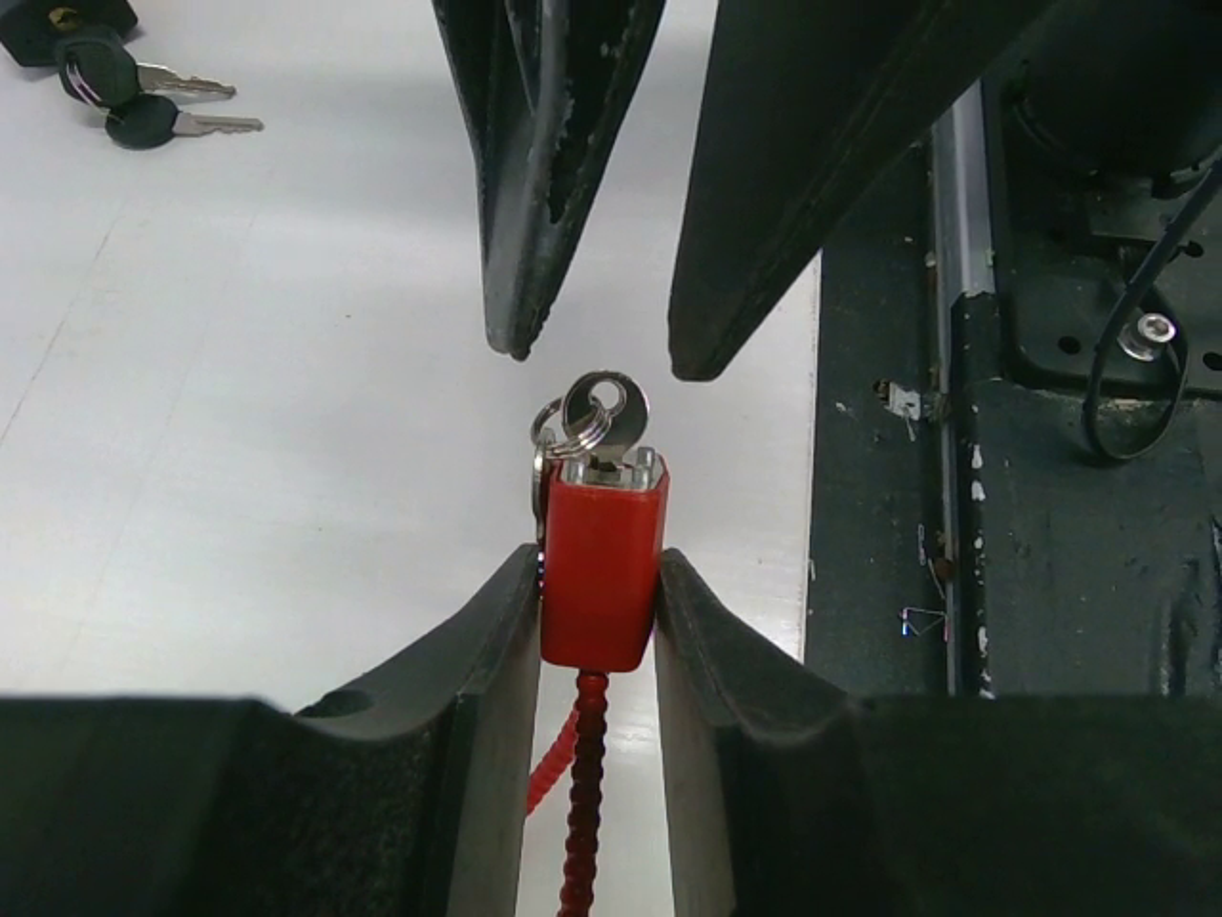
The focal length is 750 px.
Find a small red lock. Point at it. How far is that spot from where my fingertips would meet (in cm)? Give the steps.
Where the fingertips would meet: at (596, 562), depth ≈ 14.9 cm
Small red lock: at (604, 526), depth ≈ 11.2 cm
Forward = object depth - fingertip depth = 11.2 - 14.9 = -3.7 cm
Right of the fingertips ≈ 0.2 cm
Down from the fingertips ≈ -1.0 cm
Distance = sqrt(forward^2 + right^2 + down^2) = sqrt((-3.7)^2 + 0.2^2 + (-1.0)^2) = 3.8 cm
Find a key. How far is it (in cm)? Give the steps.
Position in the image: (146, 123)
Opposite edges: (107, 121), (260, 121)
Size in the image = 260 - 107 = 153 px
Actual size ≈ 5.3 cm
Depth = focal length * actual size / size in the image = 750 * 5.3 / 153 = 26.0 cm
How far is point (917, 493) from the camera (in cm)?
22.3
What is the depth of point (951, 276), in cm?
24.0
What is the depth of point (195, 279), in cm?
24.0
